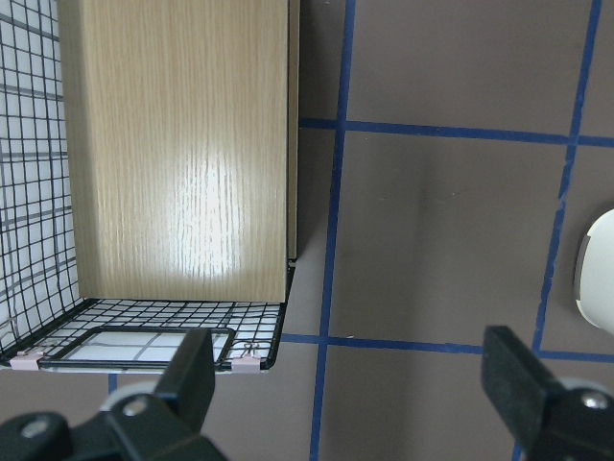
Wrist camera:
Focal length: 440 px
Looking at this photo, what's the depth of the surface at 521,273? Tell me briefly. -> I'd say 48.5 centimeters.
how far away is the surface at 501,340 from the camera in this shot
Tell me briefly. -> It's 12.9 centimeters away.
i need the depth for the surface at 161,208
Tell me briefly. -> It's 40.9 centimeters away.
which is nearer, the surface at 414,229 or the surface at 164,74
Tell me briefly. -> The surface at 164,74, by the look of it.
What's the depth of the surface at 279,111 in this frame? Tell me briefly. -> Depth: 42.3 centimeters.
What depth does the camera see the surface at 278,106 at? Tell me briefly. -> 42.2 centimeters.
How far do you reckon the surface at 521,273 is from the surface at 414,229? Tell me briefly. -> It comes to 12.7 centimeters.
